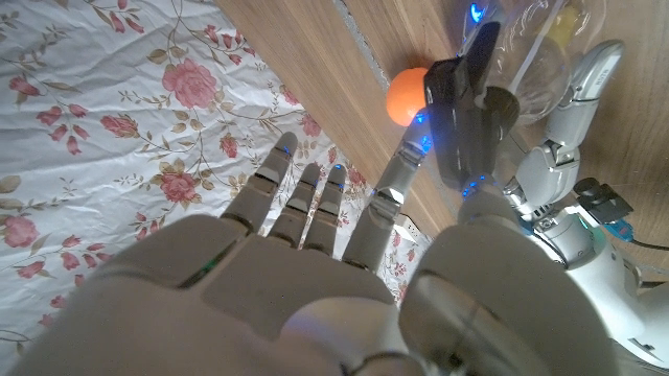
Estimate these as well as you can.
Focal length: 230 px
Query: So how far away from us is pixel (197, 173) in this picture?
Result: 0.455 metres
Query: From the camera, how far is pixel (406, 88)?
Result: 0.307 metres
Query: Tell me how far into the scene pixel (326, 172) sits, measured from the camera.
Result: 0.652 metres
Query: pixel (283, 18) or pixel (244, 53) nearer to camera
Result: pixel (283, 18)
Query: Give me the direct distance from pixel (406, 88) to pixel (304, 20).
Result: 0.193 metres
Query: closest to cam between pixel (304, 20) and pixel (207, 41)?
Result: pixel (304, 20)
